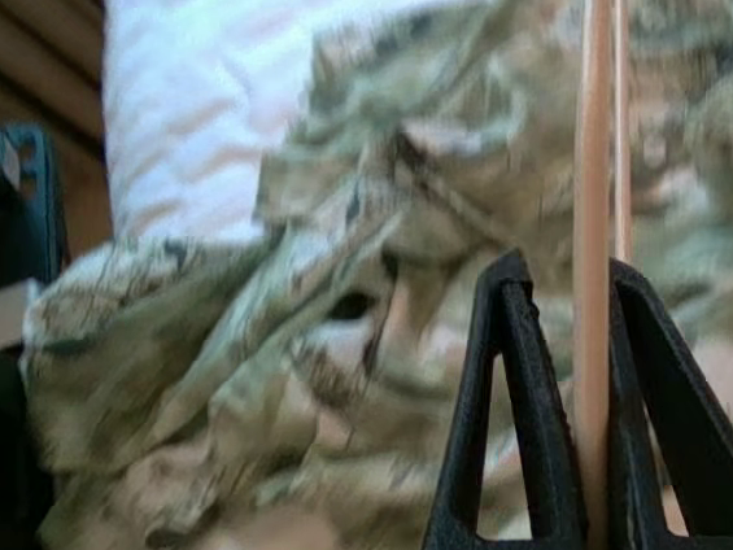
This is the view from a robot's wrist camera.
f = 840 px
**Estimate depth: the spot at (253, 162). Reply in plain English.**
The spot at (253, 162) sits about 61.1 centimetres away.

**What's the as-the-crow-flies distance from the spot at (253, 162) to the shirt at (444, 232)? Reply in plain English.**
It comes to 21.7 centimetres.

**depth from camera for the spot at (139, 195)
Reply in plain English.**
The camera is 68.1 centimetres from the spot at (139, 195).

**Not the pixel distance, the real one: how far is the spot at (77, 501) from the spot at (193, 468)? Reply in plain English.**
Around 7.2 centimetres, point to point.

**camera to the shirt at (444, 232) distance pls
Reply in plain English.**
About 43.8 centimetres.

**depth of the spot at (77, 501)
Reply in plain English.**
About 46.8 centimetres from the camera.

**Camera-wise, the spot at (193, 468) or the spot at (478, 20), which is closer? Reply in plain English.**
The spot at (193, 468) is closest.

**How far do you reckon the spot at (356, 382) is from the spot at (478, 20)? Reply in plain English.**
The distance is about 26.1 centimetres.

